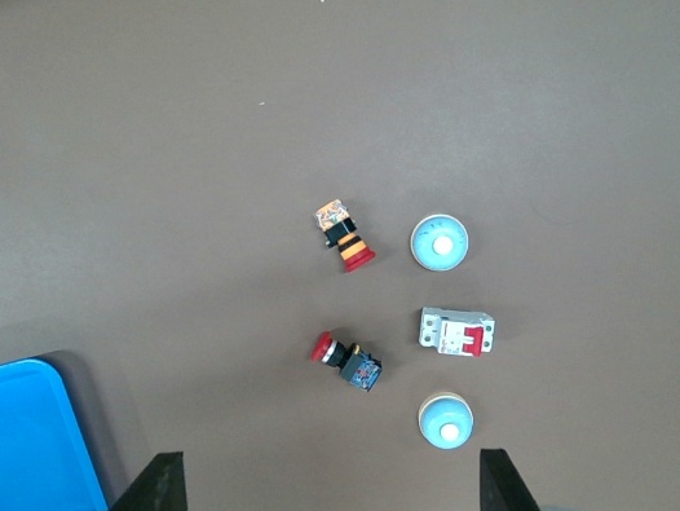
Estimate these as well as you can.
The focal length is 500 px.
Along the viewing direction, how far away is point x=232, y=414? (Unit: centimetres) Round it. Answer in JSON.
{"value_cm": 61}
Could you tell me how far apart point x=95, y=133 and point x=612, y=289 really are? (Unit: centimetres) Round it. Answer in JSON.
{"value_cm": 62}
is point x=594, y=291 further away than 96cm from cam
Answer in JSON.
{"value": false}
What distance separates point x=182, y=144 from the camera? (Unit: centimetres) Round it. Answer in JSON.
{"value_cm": 58}
